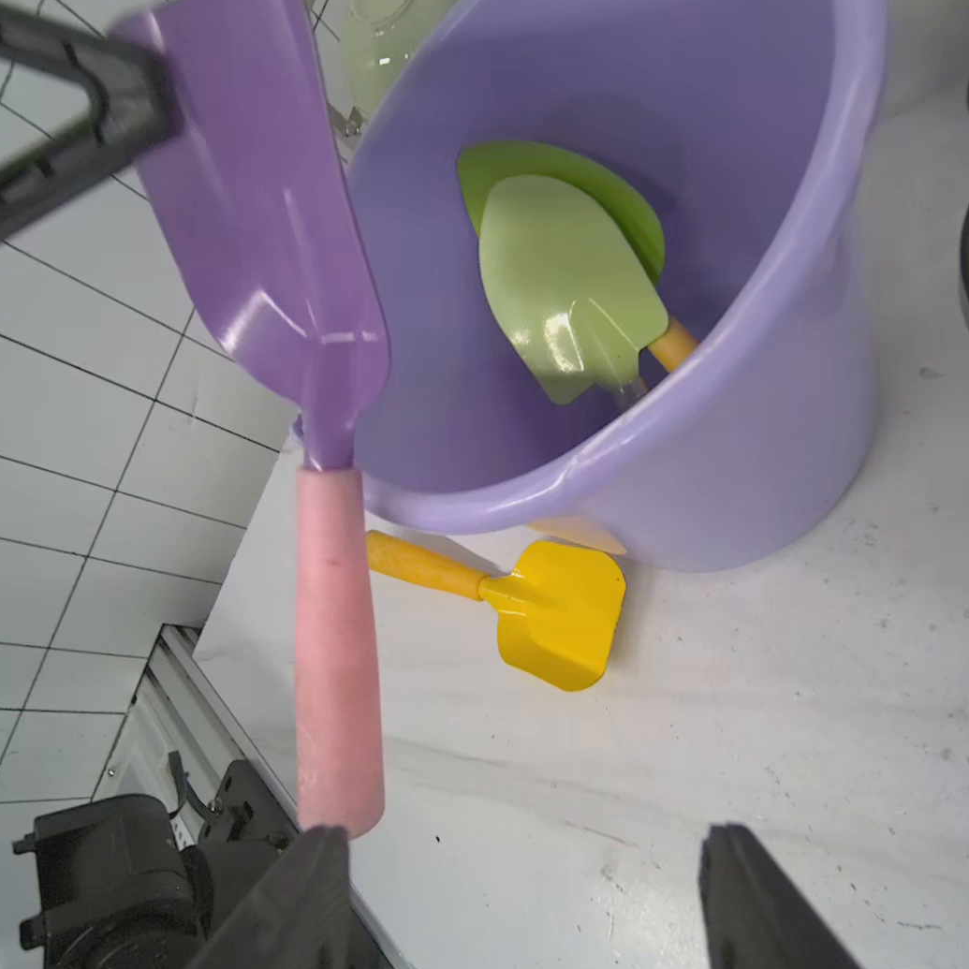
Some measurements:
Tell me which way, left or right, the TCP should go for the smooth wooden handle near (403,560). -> Left, no doubt.
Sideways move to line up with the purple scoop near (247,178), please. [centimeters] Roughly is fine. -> Probably 7 centimeters left.
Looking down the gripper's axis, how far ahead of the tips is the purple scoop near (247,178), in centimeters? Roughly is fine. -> Estimated 10 centimeters.
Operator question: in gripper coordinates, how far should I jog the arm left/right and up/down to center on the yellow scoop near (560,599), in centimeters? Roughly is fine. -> The sideways and vertical offset from the gripper's axis to the yellow scoop near (560,599) is 2 centimeters right and 11 centimeters down.
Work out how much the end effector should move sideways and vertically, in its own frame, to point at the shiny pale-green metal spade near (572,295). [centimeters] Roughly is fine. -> Move the gripper 2 centimeters right and 4 centimeters up.
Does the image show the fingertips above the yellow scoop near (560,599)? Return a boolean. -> False.
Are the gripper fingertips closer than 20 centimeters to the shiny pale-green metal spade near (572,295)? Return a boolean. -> False
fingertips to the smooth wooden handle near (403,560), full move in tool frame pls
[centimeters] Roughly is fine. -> Using the gripper's own axes, the move from the fingertips to the smooth wooden handle near (403,560) is 8 centimeters left, 12 centimeters down and 28 centimeters forward.
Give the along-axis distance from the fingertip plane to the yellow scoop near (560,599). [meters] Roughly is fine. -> About 0.23 meters, forward only.
